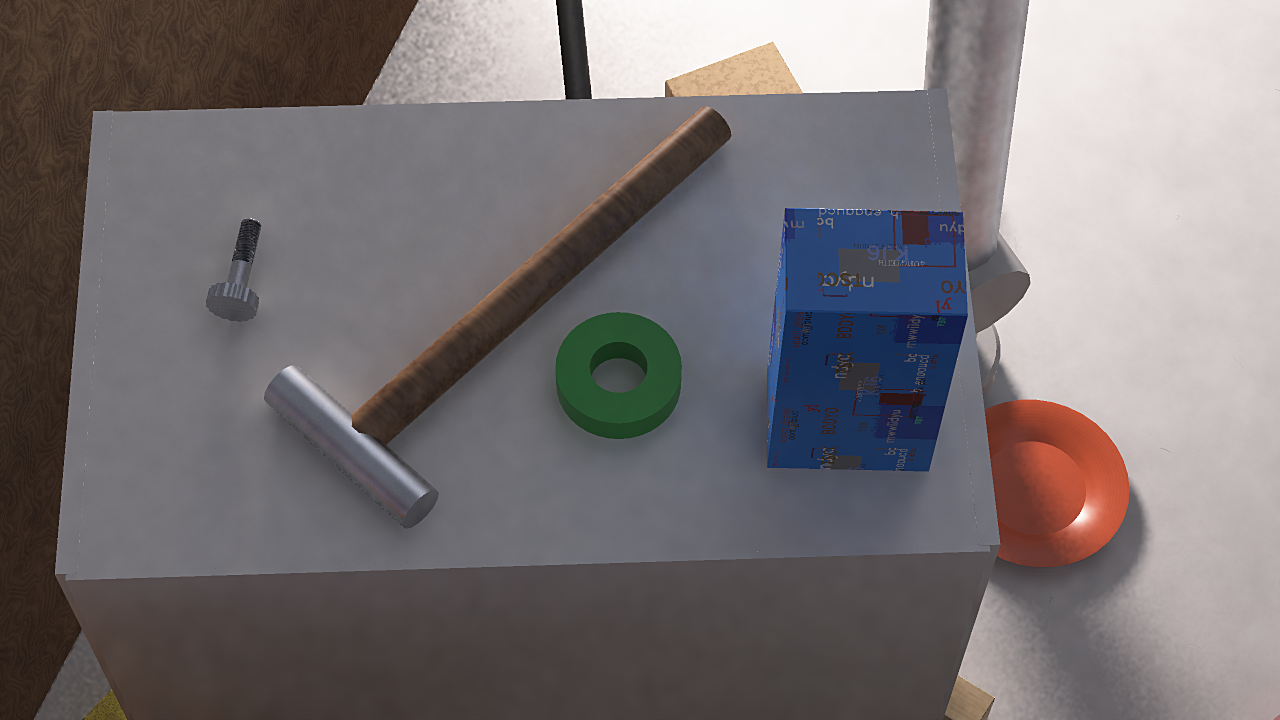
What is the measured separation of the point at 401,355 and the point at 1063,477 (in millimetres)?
782

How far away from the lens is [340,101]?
2.44 m

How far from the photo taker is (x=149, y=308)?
1397 millimetres

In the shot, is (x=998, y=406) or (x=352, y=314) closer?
(x=352, y=314)

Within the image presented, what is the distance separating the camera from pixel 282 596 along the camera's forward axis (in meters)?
1.35

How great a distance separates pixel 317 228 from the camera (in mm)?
1424

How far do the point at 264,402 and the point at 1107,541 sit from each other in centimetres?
83.5

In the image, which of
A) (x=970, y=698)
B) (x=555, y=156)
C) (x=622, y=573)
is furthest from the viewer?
(x=970, y=698)

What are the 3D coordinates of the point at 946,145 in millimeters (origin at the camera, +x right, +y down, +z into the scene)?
(181, -127, 1454)

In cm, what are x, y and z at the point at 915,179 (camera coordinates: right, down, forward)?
(16.1, -10.6, 144.3)

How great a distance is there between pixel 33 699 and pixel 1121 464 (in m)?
0.97

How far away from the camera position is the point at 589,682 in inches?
58.13

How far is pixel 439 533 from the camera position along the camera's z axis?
4.369ft

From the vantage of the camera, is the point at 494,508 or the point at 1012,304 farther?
the point at 1012,304

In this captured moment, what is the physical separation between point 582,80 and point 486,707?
69.6 centimetres

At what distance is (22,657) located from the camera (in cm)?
211.6

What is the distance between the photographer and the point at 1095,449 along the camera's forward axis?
2000mm
